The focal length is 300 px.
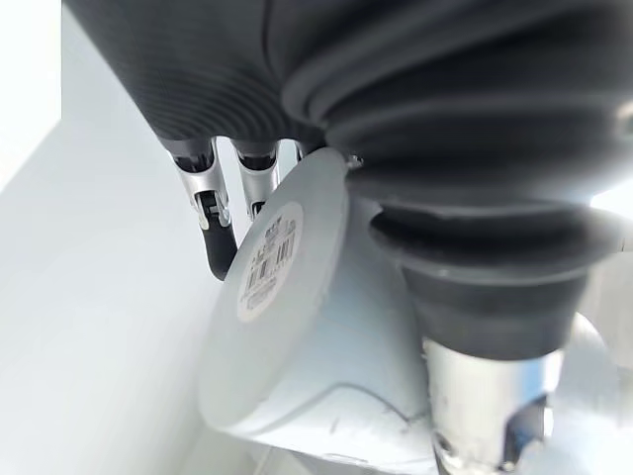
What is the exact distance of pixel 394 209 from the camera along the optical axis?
6.3 cm

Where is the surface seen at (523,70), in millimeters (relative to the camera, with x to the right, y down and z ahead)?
(25, -22, 38)

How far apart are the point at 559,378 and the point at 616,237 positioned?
0.200 ft

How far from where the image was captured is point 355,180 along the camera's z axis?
63 millimetres

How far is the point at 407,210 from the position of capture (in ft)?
0.20

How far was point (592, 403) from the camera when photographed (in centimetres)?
9.5

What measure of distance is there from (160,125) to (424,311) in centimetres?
8.9

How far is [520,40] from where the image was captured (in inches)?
1.45

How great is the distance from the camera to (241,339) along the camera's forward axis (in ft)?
0.34

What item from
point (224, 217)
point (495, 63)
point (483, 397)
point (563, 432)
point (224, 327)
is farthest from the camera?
point (224, 217)

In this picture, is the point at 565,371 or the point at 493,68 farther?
the point at 565,371

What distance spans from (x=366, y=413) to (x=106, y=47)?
104mm

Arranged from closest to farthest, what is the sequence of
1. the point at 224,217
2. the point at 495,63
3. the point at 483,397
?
1. the point at 495,63
2. the point at 483,397
3. the point at 224,217

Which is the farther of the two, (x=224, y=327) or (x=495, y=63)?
(x=224, y=327)

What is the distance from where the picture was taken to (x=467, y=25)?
0.120 ft

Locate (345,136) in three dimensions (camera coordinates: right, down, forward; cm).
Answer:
(0.4, -2.1, 5.7)

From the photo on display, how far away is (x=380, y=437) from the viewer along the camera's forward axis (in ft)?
0.27

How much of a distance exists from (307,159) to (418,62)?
74 mm

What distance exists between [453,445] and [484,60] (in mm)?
86

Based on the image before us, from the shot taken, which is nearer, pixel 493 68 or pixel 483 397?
pixel 493 68

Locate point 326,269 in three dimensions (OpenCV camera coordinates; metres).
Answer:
(0.000, 0.006, 0.074)

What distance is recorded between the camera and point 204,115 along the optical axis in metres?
0.08
